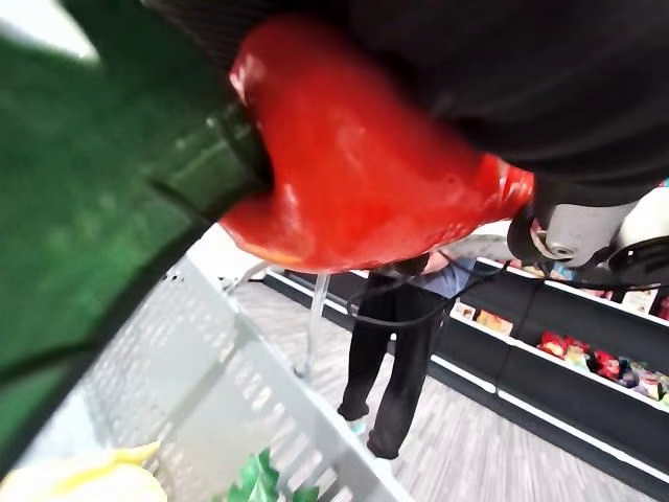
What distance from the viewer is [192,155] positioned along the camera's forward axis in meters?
0.062

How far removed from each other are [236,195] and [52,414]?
0.174 feet

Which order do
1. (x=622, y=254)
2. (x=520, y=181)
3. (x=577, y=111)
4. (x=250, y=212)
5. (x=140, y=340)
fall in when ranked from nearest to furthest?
(x=577, y=111) < (x=250, y=212) < (x=520, y=181) < (x=622, y=254) < (x=140, y=340)

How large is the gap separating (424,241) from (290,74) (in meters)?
0.058

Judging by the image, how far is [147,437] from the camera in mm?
262

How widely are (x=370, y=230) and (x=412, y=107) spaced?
0.099 ft

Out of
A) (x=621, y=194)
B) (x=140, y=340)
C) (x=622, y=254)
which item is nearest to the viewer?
(x=621, y=194)

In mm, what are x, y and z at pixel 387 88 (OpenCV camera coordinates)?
(10, -38, 70)

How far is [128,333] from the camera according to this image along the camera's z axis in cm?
32.0

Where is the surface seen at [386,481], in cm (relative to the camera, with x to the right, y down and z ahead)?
(2.2, 11.2, 16.1)

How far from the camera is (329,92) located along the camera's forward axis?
2.65 inches

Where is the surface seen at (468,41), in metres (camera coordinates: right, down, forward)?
(0.020, -0.035, 0.051)

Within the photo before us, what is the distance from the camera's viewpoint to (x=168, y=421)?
257 millimetres

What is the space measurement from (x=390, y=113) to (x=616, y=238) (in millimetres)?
238

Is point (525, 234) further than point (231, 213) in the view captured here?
Yes

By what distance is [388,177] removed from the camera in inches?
2.95

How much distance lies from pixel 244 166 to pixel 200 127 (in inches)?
0.43

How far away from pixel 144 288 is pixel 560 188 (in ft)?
0.582

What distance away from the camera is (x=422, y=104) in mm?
72

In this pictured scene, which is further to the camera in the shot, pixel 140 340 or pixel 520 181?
pixel 140 340

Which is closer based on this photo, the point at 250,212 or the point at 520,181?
the point at 250,212

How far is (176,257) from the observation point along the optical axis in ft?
0.214

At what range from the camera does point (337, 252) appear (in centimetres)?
8.3
